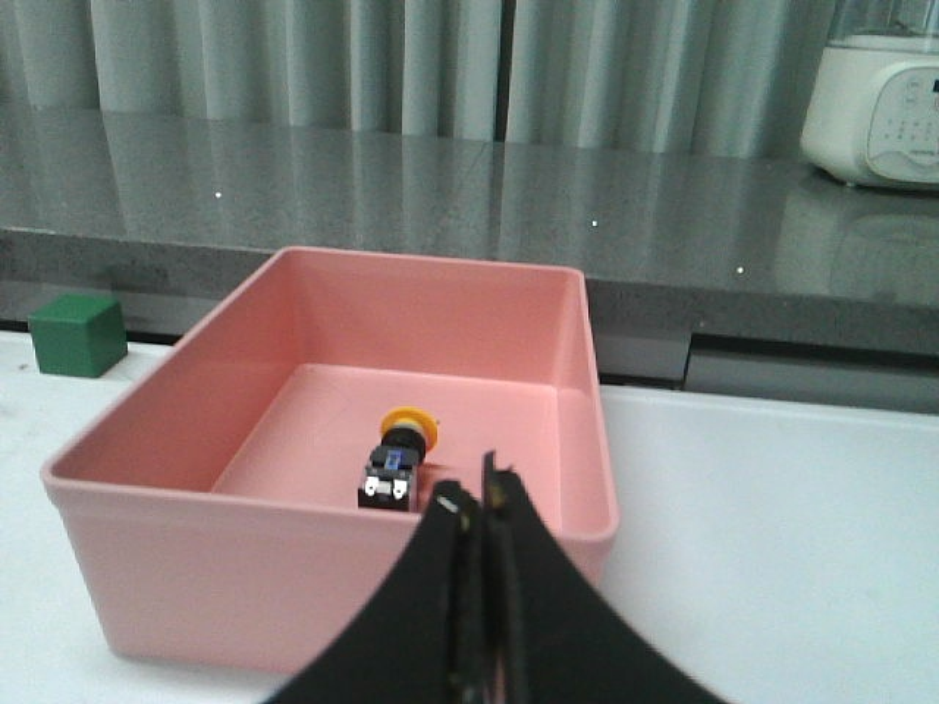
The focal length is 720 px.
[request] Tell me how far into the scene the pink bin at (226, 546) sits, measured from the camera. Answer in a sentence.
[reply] As far as I can tell, the pink bin is 301 millimetres from the camera.
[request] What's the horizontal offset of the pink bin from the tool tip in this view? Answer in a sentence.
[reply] I need to move sideways to line up with the pink bin, and the move is 103 millimetres to the left.
